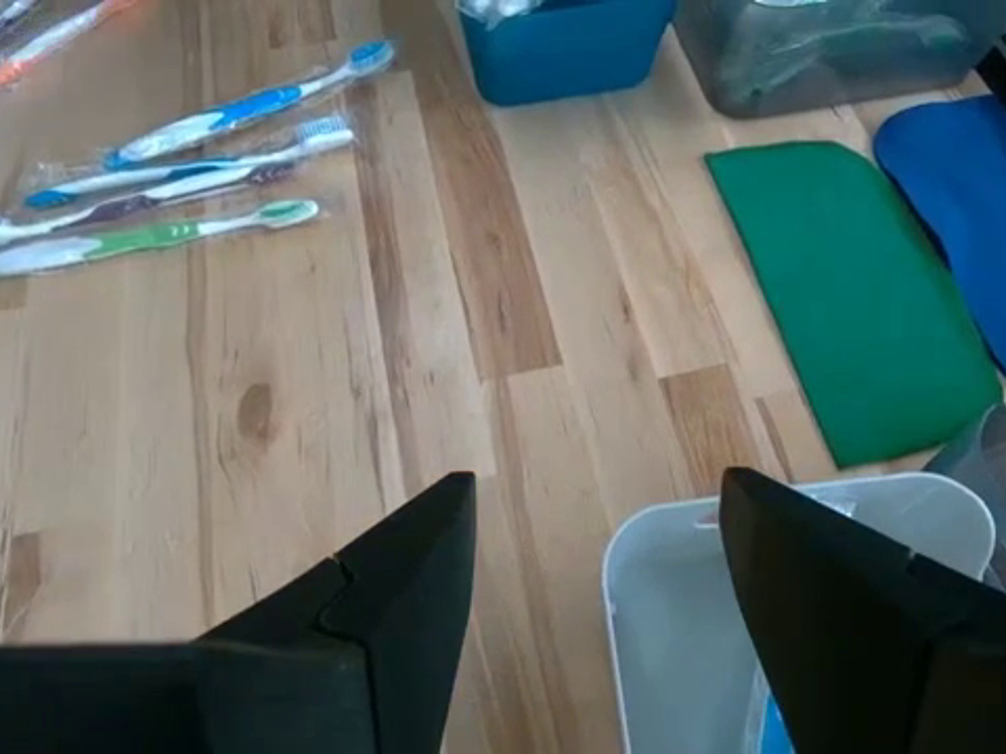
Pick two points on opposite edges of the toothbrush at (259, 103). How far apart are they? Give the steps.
Actual size ≈ 18.5 cm
Edge pixels: (105, 166), (392, 49)
Size in the image = √((392 − 105)² + (166 − 49)²) = 310 px
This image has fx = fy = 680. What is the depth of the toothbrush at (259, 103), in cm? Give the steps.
Depth = focal length × actual size ÷ size in the image = 680 × 18.5 ÷ 310 = 40.6 cm
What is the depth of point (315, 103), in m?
0.423
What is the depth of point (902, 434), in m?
0.328
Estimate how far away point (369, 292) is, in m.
0.363
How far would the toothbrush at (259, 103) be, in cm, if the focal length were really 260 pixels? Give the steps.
Depth = focal length × actual size ÷ size in the image = 260 × 18.5 ÷ 310 = 15.5 cm
